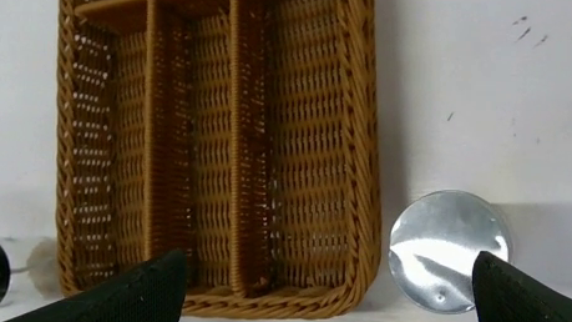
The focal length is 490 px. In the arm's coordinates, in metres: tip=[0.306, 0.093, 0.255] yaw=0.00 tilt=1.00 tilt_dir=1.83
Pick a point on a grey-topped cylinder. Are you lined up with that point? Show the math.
Grey-topped cylinder: pixel (445, 229)
Where the gripper would land if it went straight down: (406, 252)
Offset right in the picture ≈ 0.018 m
Offset up in the picture ≈ 0.011 m
Picture right, in the arm's axes = (cos(yaw), sin(yaw)) = (cos(0.00), sin(0.00)) = (1.000, 0.000)
Picture up, in the arm's axes = (-sin(yaw), cos(yaw)) = (0.000, 1.000)
Move = offset right × picture right + offset up × picture up = 0.018 × (1.000, 0.000) + 0.011 × (0.000, 1.000) = (0.018, 0.011) m
Goal = tip + move = (0.306, 0.093) + (0.018, 0.011) = (0.324, 0.104) m
Distance to move = √(0.018² + 0.011²) = 0.021 m
Lined up (within 0.02 m)? 0.021 ≥ 0.02, so no
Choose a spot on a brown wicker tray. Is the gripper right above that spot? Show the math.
Brown wicker tray: pixel (216, 131)
Where the gripper would land if it went straight down: (406, 252)
Offset right in the picture ≈ -0.213 m
Offset up in the picture ≈ 0.102 m
Picture right, in the arm's axes = (cos(yaw), sin(yaw)) = (cos(0.00), sin(0.00)) = (1.000, 0.000)
Picture up, in the arm's axes = (-sin(yaw), cos(yaw)) = (0.000, 1.000)
Move = offset right × picture right + offset up × picture up = -0.213 × (1.000, 0.000) + 0.102 × (0.000, 1.000) = (-0.213, 0.102) m
Goal = tip + move = (0.306, 0.093) + (-0.213, 0.102) = (0.093, 0.195) m
Distance to move = √((-0.213)² + 0.102²) = 0.236 m
Lined up (within 0.02 m)? 0.236 ≥ 0.02, so no
